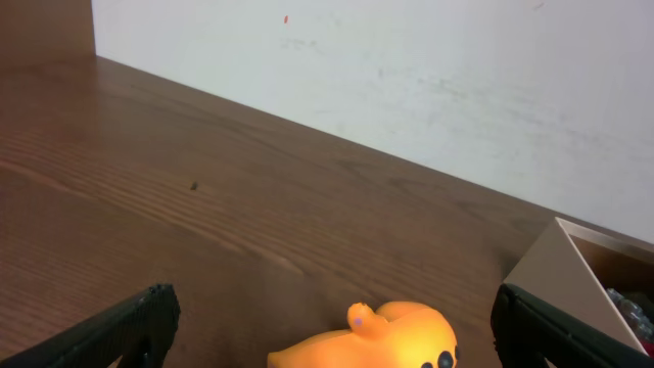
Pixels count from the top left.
Along the gripper's pointing direction, how far is the fingertip plane from the toy?
75 millimeters.

I'm aiming for the toy: left or right from here?
Right.

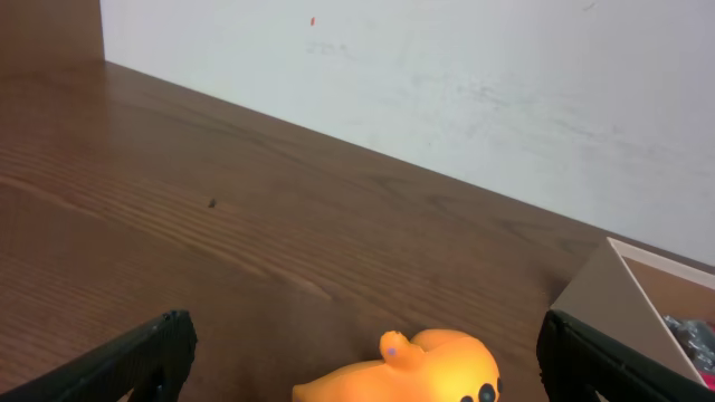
Along the gripper's pointing direction, how far is the fingertip plane from the toy?
76 millimeters.

I'm aiming for the toy: left or right from here?
Right.

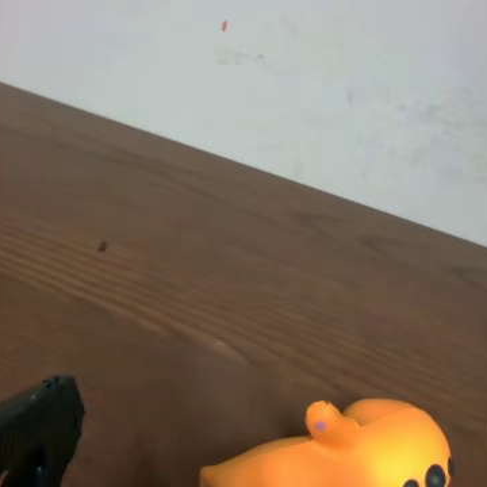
Along the gripper's pointing direction, how far is the fingertip plane from the toy?
75 millimeters.

I'm aiming for the toy: left or right from here?
Right.

